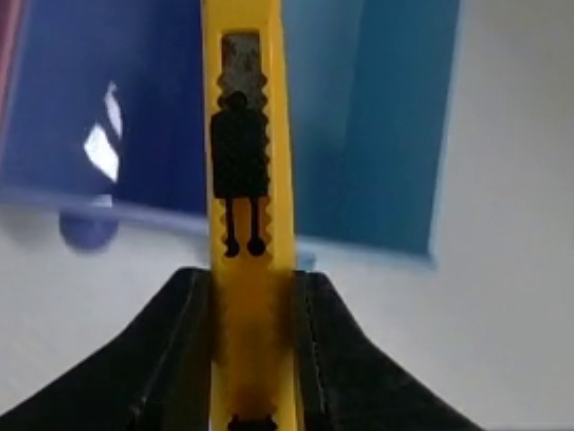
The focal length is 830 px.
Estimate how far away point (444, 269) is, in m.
0.378
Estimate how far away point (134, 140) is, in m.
0.311
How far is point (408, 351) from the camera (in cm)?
36.9
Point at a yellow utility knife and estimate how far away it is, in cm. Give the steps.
Position in the image: (252, 237)
Endpoints: (212, 247), (294, 245)
Size in pixels = √((294 - 212)² + (247 - 245)²) = 82 px
True size ≈ 1.3 cm
Depth = focal length × true size / size in pixels = 830 × 1.3 / 82 = 13.2 cm
